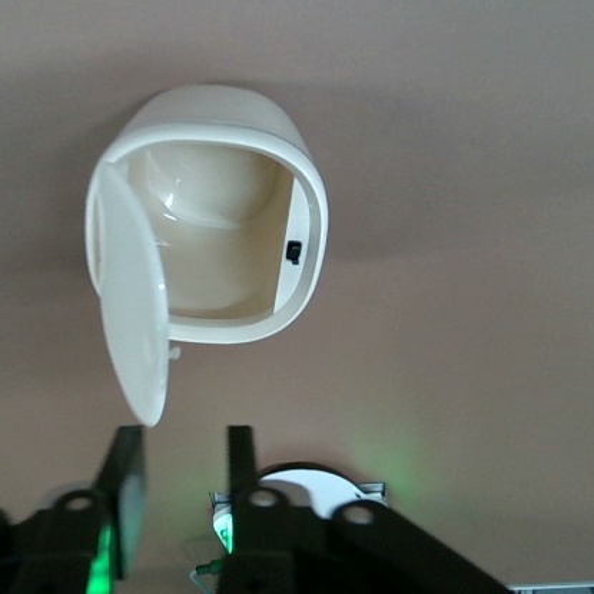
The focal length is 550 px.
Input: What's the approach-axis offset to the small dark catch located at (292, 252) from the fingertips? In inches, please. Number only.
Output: 6.3
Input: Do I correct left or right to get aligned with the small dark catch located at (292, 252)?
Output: right
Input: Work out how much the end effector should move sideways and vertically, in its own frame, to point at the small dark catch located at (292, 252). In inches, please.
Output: right by 1.9, up by 1.3
